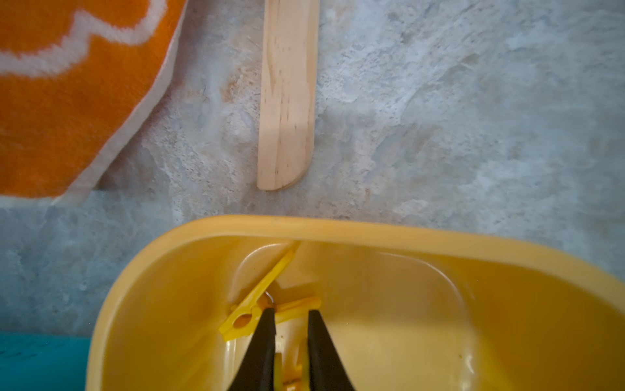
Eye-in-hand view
Measured sideways from the fingers, the position of the loose clothespin seen at (257, 297) is 2.3 centimetres left.
Along the tool axis, the loose clothespin seen at (257, 297) sits beyond the tool tip by 1.9 centimetres.
